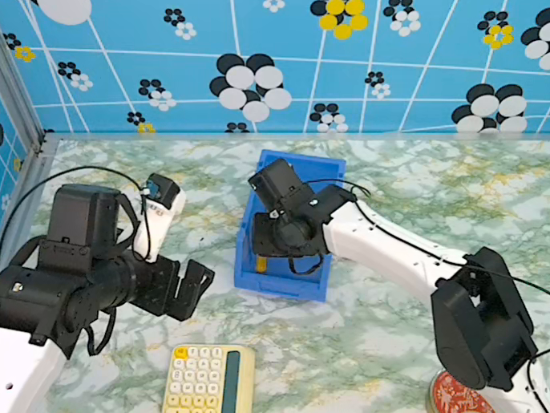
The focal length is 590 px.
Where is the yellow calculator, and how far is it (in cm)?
(212, 387), 87.3 cm
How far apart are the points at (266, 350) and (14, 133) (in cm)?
69.7
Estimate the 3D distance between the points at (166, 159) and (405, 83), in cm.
50.1
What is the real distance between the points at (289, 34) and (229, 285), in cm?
46.6
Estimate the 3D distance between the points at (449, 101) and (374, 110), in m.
0.15
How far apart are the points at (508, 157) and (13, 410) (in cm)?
102.0
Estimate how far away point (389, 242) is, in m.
0.67
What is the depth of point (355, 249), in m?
0.71
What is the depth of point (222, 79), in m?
1.17
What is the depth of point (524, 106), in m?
1.21
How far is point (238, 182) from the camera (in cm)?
115.4
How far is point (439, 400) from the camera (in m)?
0.84
